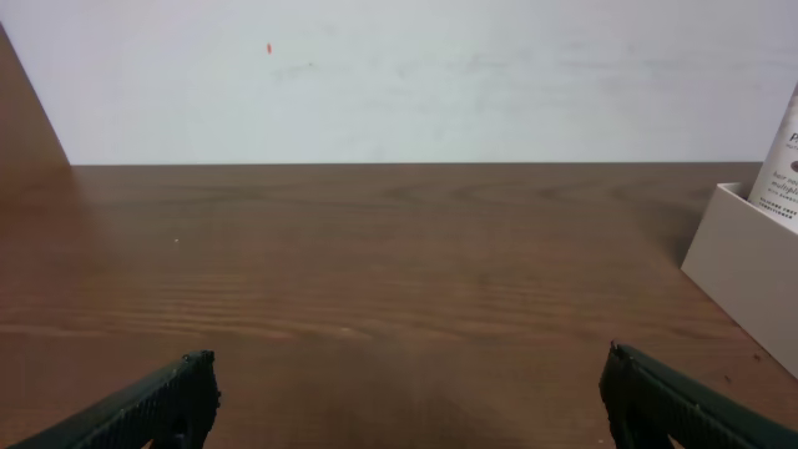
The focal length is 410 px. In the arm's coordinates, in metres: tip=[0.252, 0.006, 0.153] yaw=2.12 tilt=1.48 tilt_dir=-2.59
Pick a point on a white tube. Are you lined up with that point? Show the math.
White tube: pixel (774, 192)
Going straight down, the gripper lands: below the image
Error right in the image ≈ 0.274 m
Error up in the image ≈ 0.201 m
Image right, in the arm's axes = (cos(yaw), sin(yaw)) = (cos(2.12), sin(2.12)) = (-0.522, 0.853)
Image up, in the arm's axes = (-sin(yaw), cos(yaw)) = (-0.853, -0.522)
Move = error right * image right + error up * image up = 0.274 * (-0.522, 0.853) + 0.201 * (-0.853, -0.522) = (-0.314, 0.129) m
New position = tip + move = (0.252, 0.006) + (-0.314, 0.129) = (-0.062, 0.135) m
Distance to move = sqrt((-0.314)^2 + 0.129^2) = 0.339 m
Lined up (within 0.02 m)? 0.339 >= 0.02, so no
